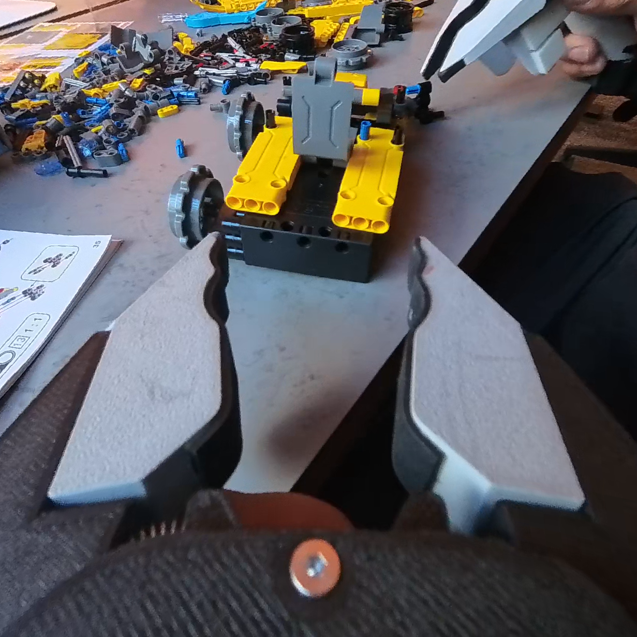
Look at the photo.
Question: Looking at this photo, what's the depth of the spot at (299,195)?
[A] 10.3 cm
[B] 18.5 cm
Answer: B

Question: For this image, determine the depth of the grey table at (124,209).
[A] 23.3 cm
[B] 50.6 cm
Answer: A

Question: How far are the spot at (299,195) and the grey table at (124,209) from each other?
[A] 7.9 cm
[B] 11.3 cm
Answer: B

